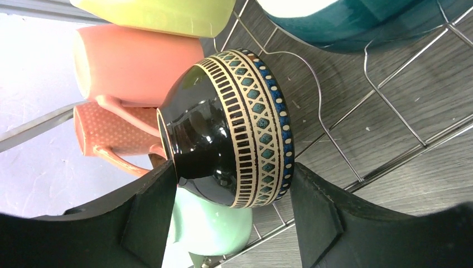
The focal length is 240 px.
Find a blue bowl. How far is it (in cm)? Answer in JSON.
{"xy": [353, 22], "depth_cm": 9.2}
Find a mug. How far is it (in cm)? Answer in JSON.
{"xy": [132, 61], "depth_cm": 20.0}
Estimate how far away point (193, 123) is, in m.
0.122
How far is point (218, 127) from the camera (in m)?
0.116
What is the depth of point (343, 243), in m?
0.066
